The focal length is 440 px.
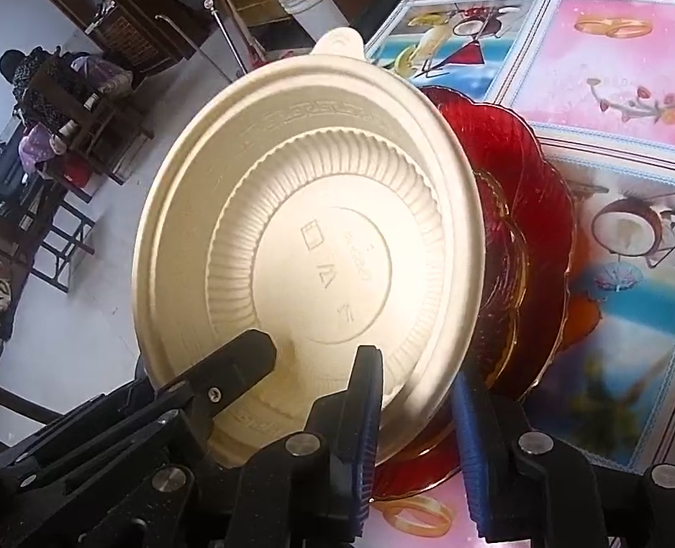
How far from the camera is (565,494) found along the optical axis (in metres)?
0.06

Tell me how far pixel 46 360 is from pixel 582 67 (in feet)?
10.34

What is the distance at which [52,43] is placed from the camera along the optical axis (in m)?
3.53

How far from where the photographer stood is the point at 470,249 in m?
0.10

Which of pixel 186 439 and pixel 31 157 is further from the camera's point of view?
pixel 31 157

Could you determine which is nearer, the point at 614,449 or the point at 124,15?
the point at 614,449

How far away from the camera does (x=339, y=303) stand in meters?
0.16

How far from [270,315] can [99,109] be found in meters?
3.02

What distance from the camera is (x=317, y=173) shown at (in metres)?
0.16

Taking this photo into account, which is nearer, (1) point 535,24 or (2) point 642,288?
(2) point 642,288

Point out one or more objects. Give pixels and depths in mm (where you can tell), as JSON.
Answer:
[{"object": "red plates", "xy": [513, 254]}, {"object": "beige plate", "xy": [311, 254], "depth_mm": 168}]

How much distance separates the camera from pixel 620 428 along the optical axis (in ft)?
0.45

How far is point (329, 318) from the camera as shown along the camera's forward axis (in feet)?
0.53

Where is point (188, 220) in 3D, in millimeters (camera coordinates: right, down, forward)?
(-62, -21, 174)

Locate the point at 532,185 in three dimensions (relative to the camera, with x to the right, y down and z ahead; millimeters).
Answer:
(73, -33, 152)

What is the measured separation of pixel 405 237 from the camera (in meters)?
0.14

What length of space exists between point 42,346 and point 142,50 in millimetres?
2561

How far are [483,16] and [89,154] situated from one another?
307.2 centimetres
